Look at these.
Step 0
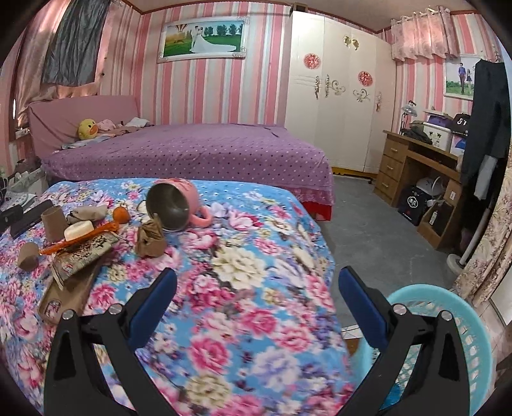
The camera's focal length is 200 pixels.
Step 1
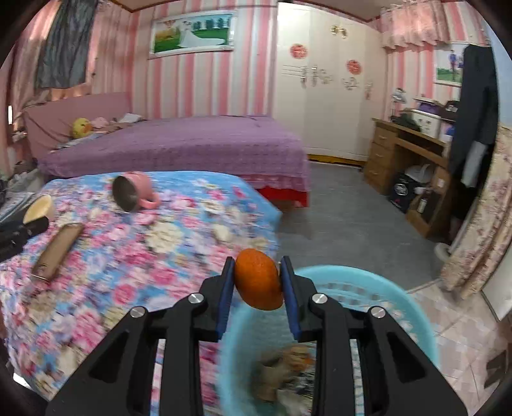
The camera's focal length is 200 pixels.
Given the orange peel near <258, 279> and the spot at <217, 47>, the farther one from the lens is the spot at <217, 47>.
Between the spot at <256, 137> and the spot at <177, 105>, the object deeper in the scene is the spot at <177, 105>.
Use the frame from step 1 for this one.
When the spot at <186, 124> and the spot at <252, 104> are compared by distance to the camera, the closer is the spot at <186, 124>.
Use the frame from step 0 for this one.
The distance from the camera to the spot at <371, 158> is 2.35 m.
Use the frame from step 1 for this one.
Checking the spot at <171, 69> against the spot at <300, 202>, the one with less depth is the spot at <300, 202>.
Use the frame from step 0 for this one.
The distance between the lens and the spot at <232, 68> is 2.28 m.
